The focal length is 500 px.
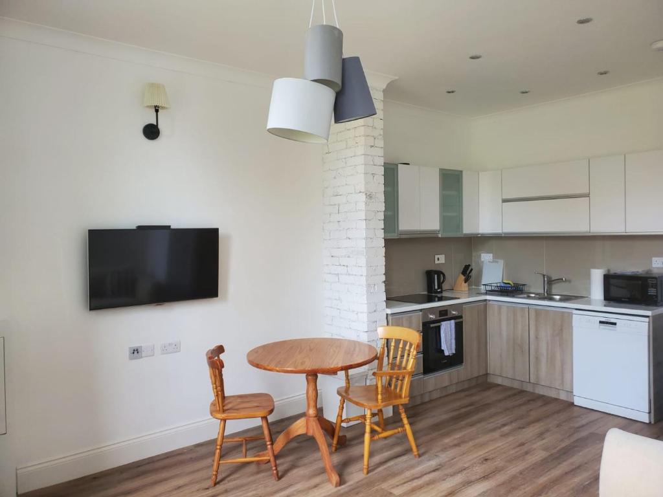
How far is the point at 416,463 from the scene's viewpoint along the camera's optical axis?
3457 mm

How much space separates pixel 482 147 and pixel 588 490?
13.2 feet

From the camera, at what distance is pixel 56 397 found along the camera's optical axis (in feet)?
10.8

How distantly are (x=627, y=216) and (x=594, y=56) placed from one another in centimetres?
148

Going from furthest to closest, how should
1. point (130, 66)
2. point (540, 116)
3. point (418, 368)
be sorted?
point (540, 116) → point (418, 368) → point (130, 66)

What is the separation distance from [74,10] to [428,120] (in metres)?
3.72

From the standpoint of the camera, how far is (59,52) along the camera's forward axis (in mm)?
3295

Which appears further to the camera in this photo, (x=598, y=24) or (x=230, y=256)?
(x=230, y=256)

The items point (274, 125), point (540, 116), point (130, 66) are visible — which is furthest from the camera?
point (540, 116)

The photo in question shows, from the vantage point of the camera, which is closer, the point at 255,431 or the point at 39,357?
the point at 39,357

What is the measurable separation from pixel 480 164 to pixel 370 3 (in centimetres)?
351

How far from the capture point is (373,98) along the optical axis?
14.0 feet

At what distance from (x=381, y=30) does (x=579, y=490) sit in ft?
10.5

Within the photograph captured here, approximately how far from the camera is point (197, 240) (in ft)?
12.4

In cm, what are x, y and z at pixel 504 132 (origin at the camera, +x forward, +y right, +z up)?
(576, 201, 134)

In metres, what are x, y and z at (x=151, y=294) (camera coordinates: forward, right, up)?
(3.59, -1.31, -0.33)

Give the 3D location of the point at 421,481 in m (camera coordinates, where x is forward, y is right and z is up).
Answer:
(3.21, 0.58, -1.51)

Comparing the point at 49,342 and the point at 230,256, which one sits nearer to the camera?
the point at 49,342

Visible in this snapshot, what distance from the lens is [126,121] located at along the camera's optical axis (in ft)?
11.7

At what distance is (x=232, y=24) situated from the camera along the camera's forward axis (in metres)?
3.19

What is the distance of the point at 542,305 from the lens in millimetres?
4773

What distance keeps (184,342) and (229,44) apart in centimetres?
224

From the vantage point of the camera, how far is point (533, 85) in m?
4.69
